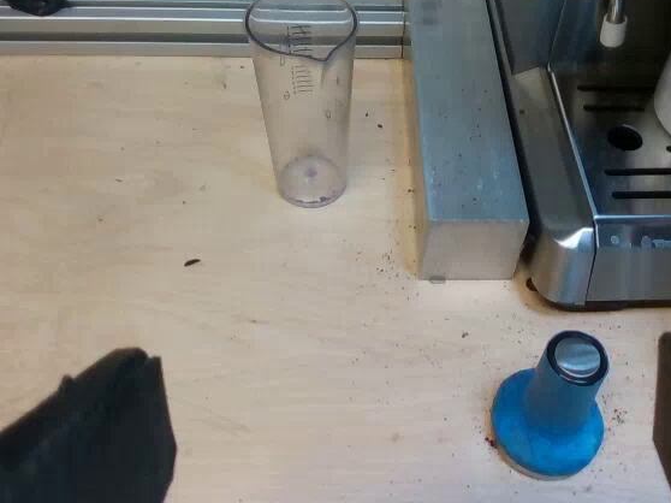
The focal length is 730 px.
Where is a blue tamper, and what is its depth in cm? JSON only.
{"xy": [551, 407], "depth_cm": 29.4}
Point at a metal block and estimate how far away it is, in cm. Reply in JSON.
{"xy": [463, 131], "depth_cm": 38.3}
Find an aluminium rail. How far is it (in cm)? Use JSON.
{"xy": [180, 22], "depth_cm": 46.6}
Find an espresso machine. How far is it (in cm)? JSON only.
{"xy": [577, 106], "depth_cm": 39.4}
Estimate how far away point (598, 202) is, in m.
0.352
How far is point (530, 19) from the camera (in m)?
0.397
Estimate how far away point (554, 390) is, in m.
0.285
